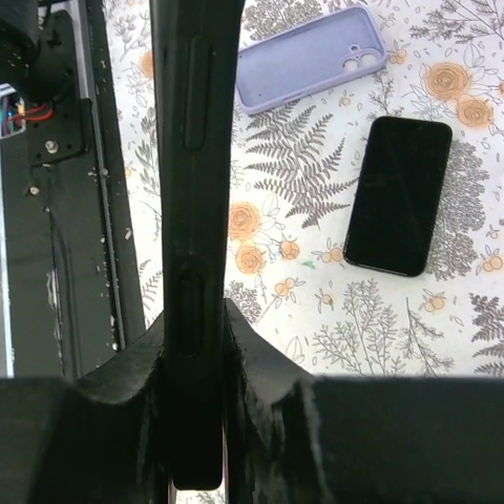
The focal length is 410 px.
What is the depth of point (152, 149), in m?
0.451
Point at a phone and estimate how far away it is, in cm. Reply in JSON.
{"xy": [390, 235], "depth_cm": 37.0}
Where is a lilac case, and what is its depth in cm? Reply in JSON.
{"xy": [327, 51], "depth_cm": 42.1}
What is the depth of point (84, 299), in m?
0.436
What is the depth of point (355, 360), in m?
0.364
